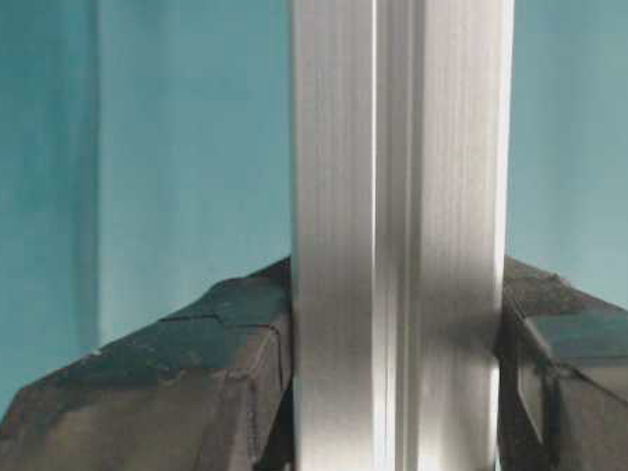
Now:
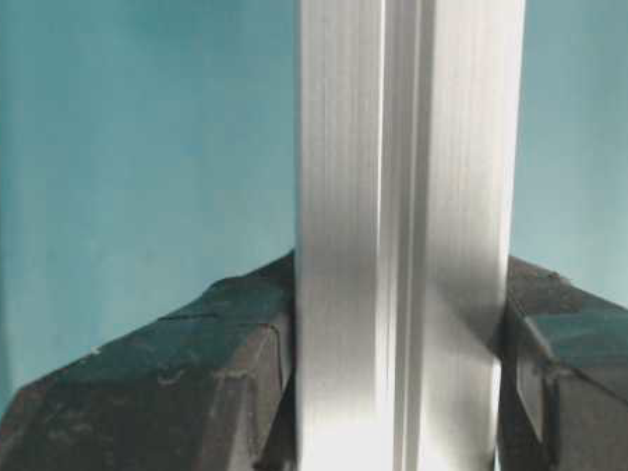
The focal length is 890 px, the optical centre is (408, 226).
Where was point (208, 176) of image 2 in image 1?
[249, 197]
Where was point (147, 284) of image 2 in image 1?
[200, 281]
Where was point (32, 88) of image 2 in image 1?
[123, 132]
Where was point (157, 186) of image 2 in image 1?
[211, 204]
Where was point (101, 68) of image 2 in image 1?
[174, 118]
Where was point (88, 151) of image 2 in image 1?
[161, 178]
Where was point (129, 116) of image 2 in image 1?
[193, 152]
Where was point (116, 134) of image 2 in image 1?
[183, 166]
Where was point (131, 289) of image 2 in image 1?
[188, 284]
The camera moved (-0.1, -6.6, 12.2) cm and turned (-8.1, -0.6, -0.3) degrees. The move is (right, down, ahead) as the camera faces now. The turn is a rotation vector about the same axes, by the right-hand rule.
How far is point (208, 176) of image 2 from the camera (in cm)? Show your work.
Same point in image 1: (249, 197)
Lens distortion: small
Without the rotation = (249, 197) rotated by (8.1, 0.6, 0.3) degrees = (257, 69)
Parallax in y = 69 - 176 = -107 px
Pixels from centre = 69 - 226 = -157 px
Depth = (focal length * move down - pixels from centre * move ahead) / parallax = (890 * (-6.6) - (-157) * 12.2) / (-107) = (-5874 - (-1915.4)) / (-107) = -3958.6 / (-107) = 37.0 cm
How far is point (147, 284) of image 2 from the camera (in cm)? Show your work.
Same point in image 1: (200, 281)
Lens distortion: small
Without the rotation = (200, 281) rotated by (8.1, 0.6, 0.3) degrees = (210, 154)
Parallax in y = 154 - 284 = -130 px
Pixels from centre = 154 - 226 = -72 px
Depth = (focal length * move down - pixels from centre * move ahead) / parallax = (890 * (-6.6) - (-72) * 12.2) / (-130) = (-5874 - (-878.4)) / (-130) = -4995.6 / (-130) = 38.4 cm
